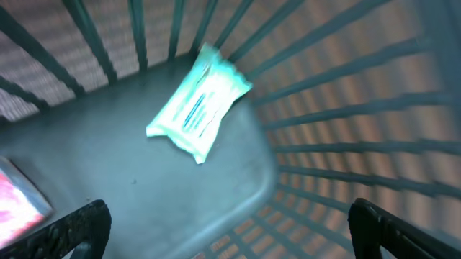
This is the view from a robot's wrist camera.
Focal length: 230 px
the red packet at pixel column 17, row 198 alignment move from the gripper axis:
19.5 cm to the left, then 7.7 cm down.
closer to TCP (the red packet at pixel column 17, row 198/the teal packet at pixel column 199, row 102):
The teal packet.
